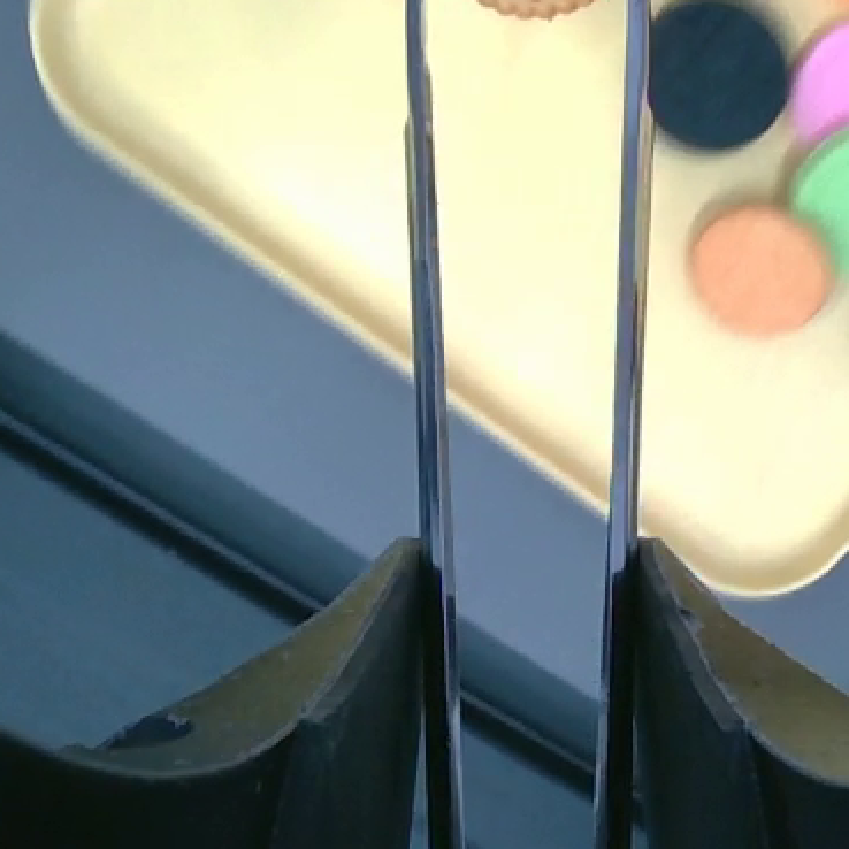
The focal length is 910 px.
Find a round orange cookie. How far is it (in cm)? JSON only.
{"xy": [755, 263], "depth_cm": 27.7}
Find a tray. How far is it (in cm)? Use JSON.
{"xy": [219, 21], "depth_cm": 27.2}
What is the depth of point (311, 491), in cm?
32.0
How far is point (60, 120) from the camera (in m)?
0.284
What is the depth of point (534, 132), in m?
0.279
